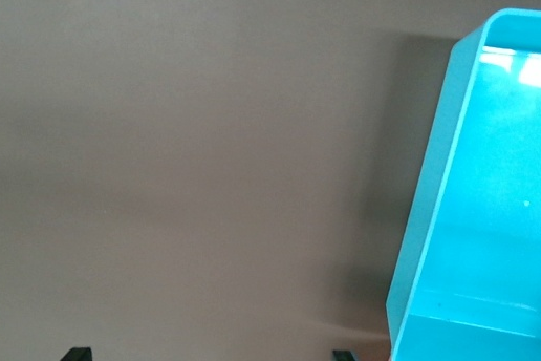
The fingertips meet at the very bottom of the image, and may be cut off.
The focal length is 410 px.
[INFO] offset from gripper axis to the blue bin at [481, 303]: 28.6 cm right and 7.9 cm down
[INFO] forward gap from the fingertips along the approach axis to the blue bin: 28.5 cm
